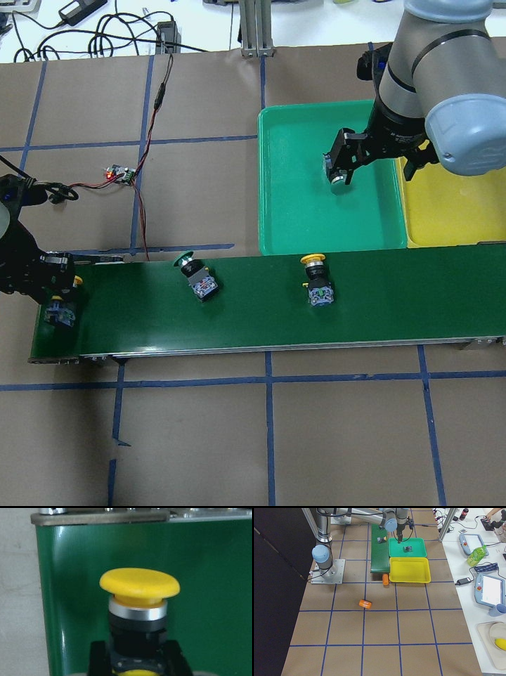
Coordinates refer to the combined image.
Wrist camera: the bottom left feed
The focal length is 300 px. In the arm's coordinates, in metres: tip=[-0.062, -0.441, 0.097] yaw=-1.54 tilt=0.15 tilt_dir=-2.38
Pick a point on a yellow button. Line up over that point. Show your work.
Yellow button: at (140, 583)
Spot straight below the gripper: (133, 659)
Offset right in the image: about 0.000 m
Offset up in the image: about 0.046 m
Image right, in the arm's axes = (cos(yaw), sin(yaw)) = (cos(-1.54), sin(-1.54)) = (0.031, -1.000)
Image up, in the arm's axes = (-sin(yaw), cos(yaw)) = (1.000, 0.031)
Move = offset right * image right + offset up * image up = 0.000 * (0.031, -1.000) + 0.046 * (1.000, 0.031) = (0.046, 0.001) m
New position = tip + move = (-0.062, -0.441) + (0.046, 0.001) = (-0.016, -0.440) m
Distance to move = sqrt(0.046^2 + 0.001^2) = 0.046 m
Lined up to begin with (within 0.02 m)? 0.046 >= 0.02, so no
